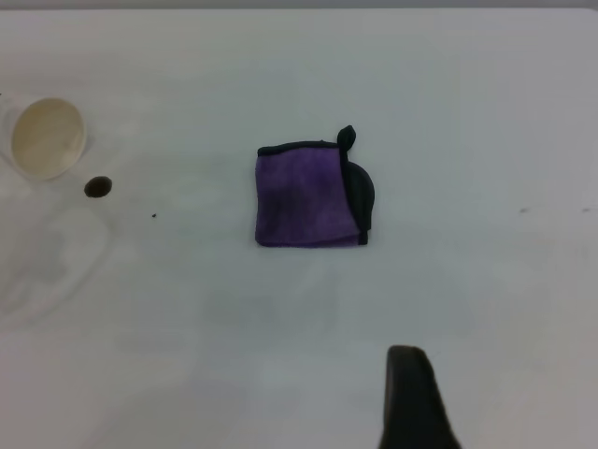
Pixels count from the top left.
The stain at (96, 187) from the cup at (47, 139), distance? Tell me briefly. Estimated: 87 mm.
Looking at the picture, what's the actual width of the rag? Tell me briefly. My estimate is 121 mm.
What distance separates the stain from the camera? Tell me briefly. 608 mm or so.
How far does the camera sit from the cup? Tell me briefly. Looks like 633 mm.
